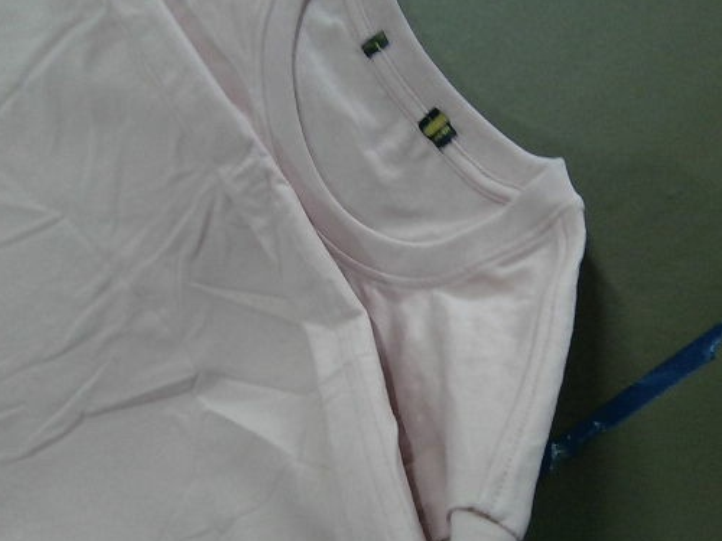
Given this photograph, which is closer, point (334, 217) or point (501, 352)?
point (501, 352)

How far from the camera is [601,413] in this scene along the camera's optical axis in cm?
27.8

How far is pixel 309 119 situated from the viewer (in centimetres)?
32.0

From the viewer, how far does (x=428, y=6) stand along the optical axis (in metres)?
0.304

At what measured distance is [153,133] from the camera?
0.343 metres

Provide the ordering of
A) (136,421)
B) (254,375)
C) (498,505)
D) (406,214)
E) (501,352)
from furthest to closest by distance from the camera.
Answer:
1. (136,421)
2. (254,375)
3. (406,214)
4. (501,352)
5. (498,505)

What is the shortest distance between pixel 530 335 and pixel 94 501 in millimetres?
248

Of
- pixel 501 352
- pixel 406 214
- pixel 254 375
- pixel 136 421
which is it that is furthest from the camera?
pixel 136 421

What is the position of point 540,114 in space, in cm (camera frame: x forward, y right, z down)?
(28.8, 7.8, -6.8)

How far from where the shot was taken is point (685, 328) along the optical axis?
26.9 cm

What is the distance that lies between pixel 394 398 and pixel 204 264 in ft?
0.388

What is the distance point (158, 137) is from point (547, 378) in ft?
0.752

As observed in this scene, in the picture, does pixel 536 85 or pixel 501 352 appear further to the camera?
pixel 536 85

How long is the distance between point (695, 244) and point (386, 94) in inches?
5.89

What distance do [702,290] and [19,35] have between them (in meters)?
0.363

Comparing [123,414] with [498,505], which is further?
[123,414]

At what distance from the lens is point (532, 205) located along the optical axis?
274mm

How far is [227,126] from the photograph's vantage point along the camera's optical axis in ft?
1.070

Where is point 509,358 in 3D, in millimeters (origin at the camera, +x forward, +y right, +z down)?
(232, 52, 31)

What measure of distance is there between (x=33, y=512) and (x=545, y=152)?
32.1 centimetres

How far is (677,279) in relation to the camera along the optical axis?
10.63 inches

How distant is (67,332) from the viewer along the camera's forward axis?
0.355 m

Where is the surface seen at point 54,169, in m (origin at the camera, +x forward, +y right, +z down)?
(0.361, -0.160, -0.053)
